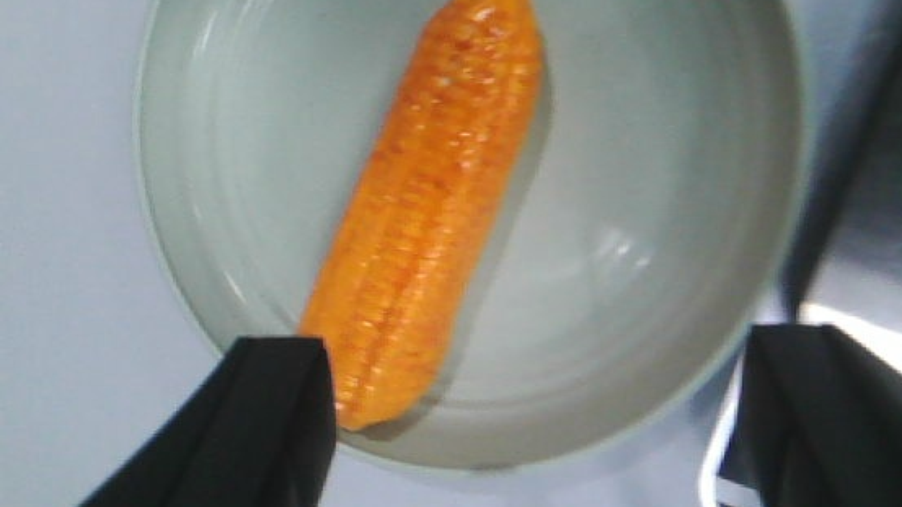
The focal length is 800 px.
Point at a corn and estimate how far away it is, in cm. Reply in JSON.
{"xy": [431, 209], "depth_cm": 21.1}
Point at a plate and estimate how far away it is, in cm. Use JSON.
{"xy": [669, 110], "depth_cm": 23.1}
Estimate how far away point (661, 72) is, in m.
0.230
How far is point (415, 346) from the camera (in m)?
0.223
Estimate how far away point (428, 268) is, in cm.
21.5
